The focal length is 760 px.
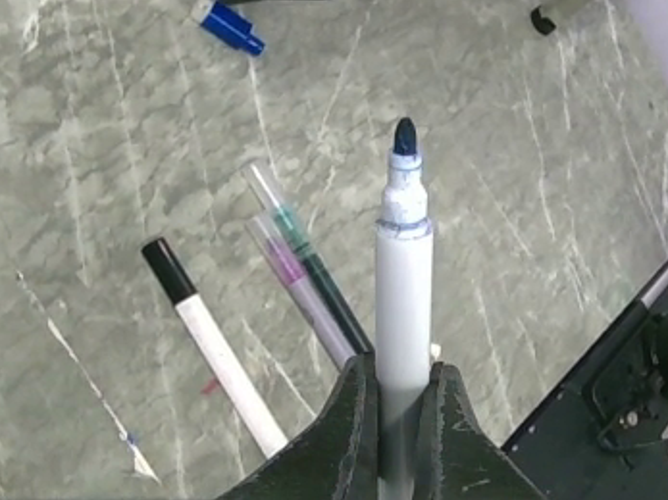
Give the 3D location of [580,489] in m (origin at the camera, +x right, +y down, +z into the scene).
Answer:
(0.159, 0.155, 0.463)

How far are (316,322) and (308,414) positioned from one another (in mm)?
47

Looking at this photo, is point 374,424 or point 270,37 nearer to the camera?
point 374,424

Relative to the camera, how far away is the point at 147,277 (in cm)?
35.8

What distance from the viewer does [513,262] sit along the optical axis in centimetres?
49.6

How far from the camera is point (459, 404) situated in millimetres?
114

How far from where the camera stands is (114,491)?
0.322 meters

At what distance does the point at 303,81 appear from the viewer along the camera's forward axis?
44.4 centimetres

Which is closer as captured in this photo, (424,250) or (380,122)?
(424,250)

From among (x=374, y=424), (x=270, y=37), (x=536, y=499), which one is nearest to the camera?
(x=536, y=499)

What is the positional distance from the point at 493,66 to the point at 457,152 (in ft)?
0.309

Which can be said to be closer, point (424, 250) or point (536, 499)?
point (536, 499)

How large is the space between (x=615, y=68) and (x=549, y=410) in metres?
0.337

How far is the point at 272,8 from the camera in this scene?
1.471 ft

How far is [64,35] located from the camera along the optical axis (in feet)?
1.229

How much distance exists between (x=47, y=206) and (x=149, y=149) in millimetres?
57

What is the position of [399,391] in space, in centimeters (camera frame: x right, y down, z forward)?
(1.1, 2.3, 12.2)

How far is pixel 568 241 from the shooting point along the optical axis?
0.536 meters

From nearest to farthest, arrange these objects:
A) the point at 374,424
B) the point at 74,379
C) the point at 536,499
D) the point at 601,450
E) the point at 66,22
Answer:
1. the point at 536,499
2. the point at 374,424
3. the point at 74,379
4. the point at 66,22
5. the point at 601,450

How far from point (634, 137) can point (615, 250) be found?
126 millimetres

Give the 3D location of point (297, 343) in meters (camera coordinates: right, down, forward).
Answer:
(-0.018, 0.048, 0.390)

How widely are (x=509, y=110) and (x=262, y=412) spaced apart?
30.3 centimetres

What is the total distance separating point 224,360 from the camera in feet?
1.170
